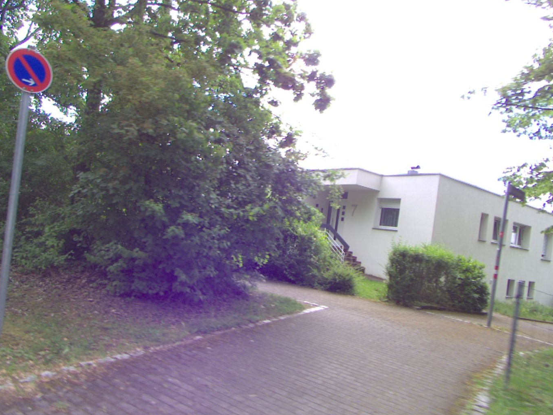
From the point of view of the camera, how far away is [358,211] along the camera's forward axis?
57.7 ft

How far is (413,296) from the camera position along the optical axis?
9.62m

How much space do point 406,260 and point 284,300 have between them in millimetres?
3828

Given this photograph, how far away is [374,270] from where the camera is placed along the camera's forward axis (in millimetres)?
16460

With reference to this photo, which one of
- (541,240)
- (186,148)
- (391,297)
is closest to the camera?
(186,148)

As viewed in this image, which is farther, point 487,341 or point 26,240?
point 26,240

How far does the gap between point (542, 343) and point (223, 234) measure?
21.1ft

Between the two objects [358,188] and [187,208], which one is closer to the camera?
[187,208]

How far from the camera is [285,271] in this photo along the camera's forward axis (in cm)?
1121

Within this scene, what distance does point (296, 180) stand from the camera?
7.02m

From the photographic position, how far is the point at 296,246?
13.0 m

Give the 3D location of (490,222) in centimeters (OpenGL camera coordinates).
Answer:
(901, -65, -1732)

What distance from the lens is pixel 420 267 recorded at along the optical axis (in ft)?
32.0

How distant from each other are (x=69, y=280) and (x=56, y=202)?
2429 mm

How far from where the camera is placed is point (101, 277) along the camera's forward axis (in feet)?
21.9

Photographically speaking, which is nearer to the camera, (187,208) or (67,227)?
(187,208)

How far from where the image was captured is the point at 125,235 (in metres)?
6.25

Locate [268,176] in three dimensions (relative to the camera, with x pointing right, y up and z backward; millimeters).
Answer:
(-136, 501, -6889)

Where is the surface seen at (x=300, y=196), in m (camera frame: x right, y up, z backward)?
(0.51, 0.23, -8.61)

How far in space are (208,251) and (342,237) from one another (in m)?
13.3

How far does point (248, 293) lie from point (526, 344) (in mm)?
5235

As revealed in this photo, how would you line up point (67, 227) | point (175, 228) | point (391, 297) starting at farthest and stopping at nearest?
point (391, 297), point (67, 227), point (175, 228)

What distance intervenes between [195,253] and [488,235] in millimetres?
15478
